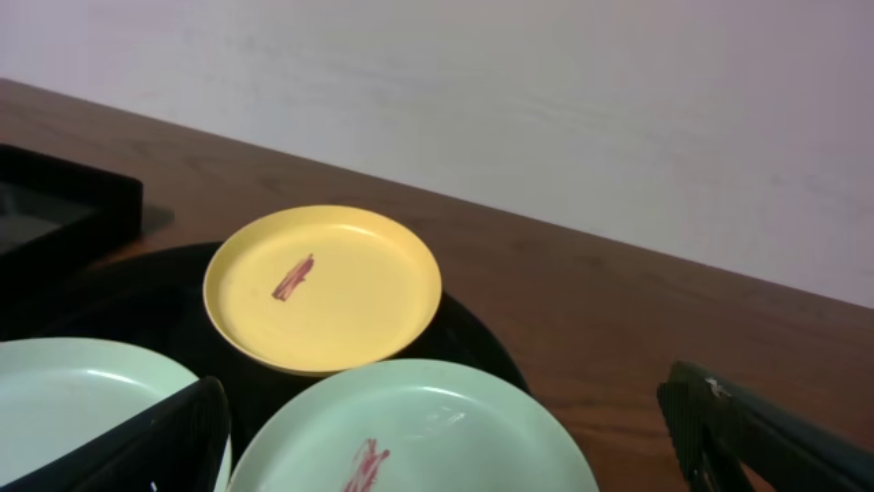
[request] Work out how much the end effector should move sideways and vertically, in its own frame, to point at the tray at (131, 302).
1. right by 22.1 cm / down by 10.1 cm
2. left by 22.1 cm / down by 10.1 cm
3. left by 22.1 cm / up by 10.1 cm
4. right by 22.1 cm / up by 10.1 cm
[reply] 2. left by 22.1 cm / down by 10.1 cm
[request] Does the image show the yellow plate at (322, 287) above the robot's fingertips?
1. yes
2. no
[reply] 1. yes
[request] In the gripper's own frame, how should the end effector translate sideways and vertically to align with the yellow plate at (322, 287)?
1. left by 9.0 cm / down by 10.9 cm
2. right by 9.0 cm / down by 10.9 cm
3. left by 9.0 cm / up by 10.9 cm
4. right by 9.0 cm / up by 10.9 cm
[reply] 1. left by 9.0 cm / down by 10.9 cm
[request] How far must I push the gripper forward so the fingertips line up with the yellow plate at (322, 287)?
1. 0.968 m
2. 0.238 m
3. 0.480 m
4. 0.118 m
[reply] 2. 0.238 m
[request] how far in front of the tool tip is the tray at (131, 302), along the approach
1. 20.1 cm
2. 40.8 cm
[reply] 1. 20.1 cm
